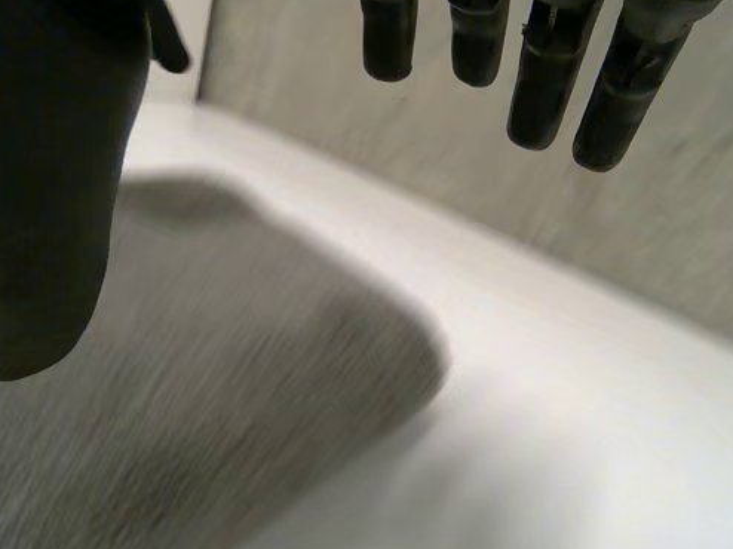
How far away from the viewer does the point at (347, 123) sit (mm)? 767 millimeters
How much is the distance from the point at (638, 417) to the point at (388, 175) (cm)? 44.5 centimeters
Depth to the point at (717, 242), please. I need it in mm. 538 millimeters
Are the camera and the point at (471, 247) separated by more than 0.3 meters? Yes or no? yes
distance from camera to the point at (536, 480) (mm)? 310 millimeters
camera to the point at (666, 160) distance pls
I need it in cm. 55.4 centimeters
